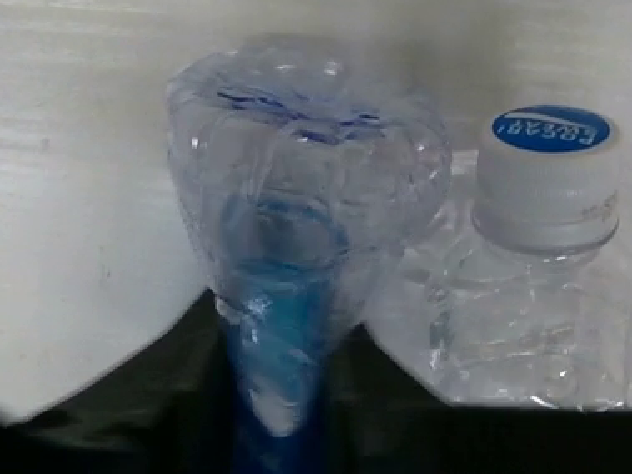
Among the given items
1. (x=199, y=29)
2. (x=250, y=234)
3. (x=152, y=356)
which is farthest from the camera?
(x=199, y=29)

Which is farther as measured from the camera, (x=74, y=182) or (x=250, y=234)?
(x=74, y=182)

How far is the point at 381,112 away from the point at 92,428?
0.111 m

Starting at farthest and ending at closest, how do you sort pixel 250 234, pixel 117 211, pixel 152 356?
pixel 117 211, pixel 250 234, pixel 152 356

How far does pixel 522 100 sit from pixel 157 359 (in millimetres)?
121

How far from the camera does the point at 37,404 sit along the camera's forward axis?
0.255ft

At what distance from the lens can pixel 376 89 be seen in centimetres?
16.6

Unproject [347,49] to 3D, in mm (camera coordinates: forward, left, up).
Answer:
(161, -8, 46)

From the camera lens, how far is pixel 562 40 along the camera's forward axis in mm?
166

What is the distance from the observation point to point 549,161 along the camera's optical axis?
0.141 metres

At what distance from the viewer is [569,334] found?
0.205 meters

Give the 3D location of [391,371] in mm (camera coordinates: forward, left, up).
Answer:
(98, -11, -20)

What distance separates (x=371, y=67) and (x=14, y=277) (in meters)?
0.115

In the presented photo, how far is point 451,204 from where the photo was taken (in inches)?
7.04

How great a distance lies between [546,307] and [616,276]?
26mm

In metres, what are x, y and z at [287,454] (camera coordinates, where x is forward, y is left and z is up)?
(0.116, 0.005, -0.038)

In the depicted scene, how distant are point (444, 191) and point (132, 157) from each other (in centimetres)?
8.3

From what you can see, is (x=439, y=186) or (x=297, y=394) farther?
(x=439, y=186)

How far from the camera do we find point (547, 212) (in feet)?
0.478

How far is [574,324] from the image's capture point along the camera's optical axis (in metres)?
0.204

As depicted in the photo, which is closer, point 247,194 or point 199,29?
point 247,194

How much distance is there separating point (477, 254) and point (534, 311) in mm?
30

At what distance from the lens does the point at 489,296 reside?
0.193 m
